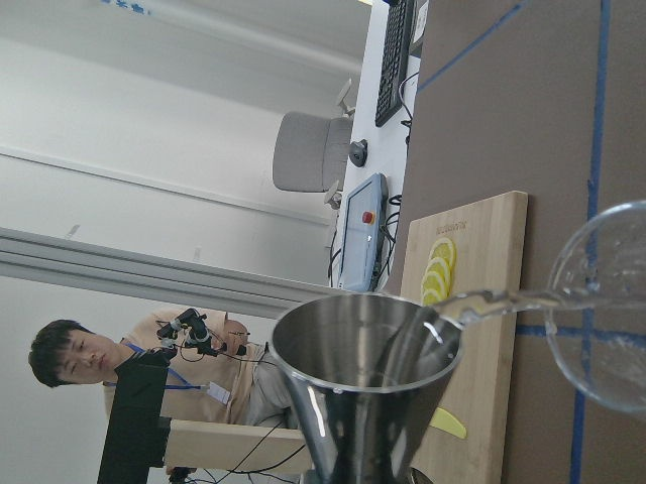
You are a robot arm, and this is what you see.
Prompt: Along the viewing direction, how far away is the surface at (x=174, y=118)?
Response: It's 106.4 in away.

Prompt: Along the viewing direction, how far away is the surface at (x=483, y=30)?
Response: It's 25.4 in away.

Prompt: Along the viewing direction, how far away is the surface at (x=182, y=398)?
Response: It's 68.4 in away.

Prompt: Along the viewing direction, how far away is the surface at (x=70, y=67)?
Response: It's 101.9 in away.

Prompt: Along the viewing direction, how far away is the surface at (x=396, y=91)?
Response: It's 47.1 in away.

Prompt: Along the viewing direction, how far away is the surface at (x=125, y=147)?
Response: It's 102.3 in away.

